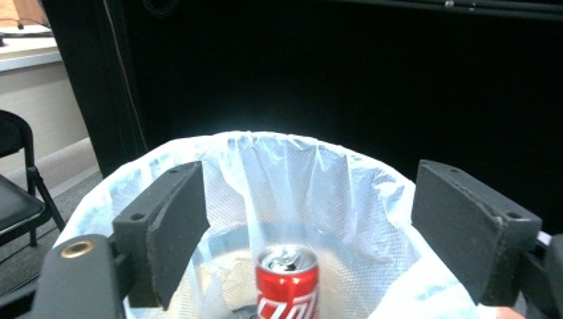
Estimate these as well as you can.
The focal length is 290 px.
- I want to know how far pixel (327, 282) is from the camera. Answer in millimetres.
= 321
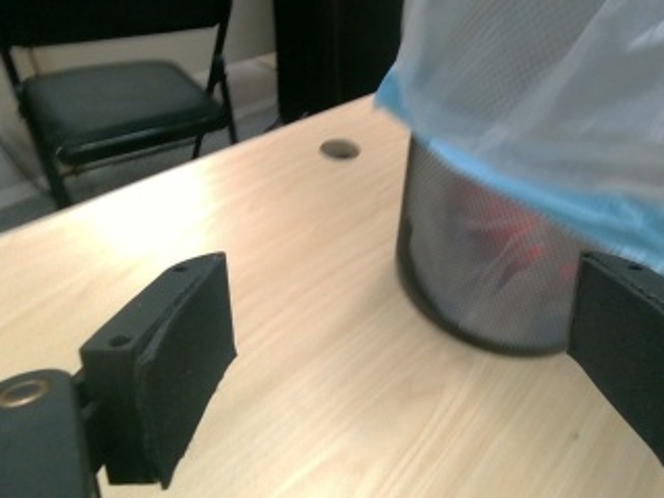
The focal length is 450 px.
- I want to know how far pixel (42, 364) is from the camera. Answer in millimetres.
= 319
